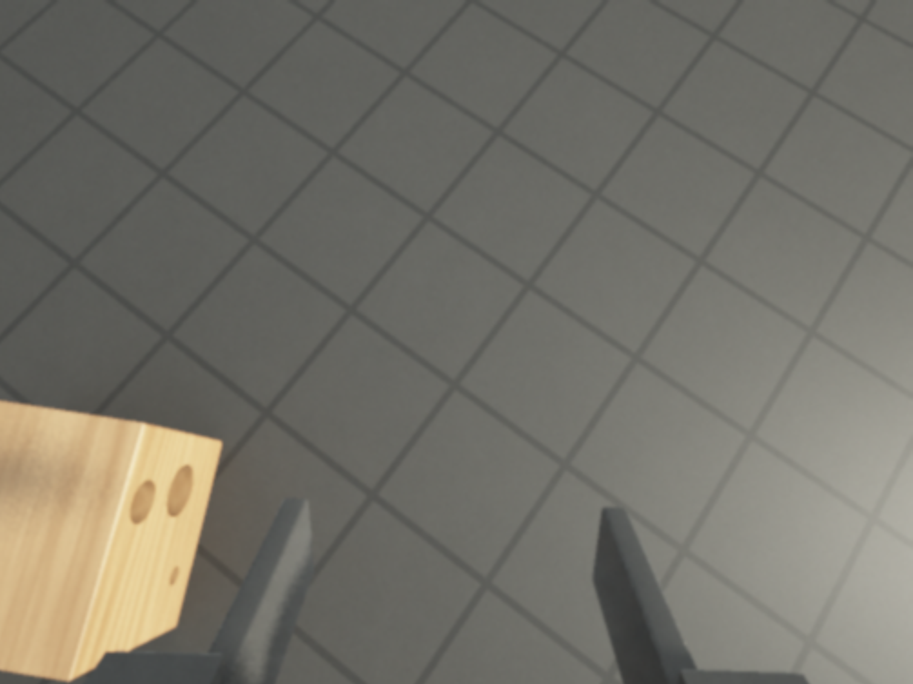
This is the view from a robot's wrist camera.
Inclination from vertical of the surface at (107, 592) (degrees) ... 0 deg
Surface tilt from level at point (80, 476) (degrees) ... 0 deg
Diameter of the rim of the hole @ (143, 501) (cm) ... 1.5 cm
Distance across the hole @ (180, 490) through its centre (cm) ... 2.0 cm
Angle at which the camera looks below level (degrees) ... 75 deg
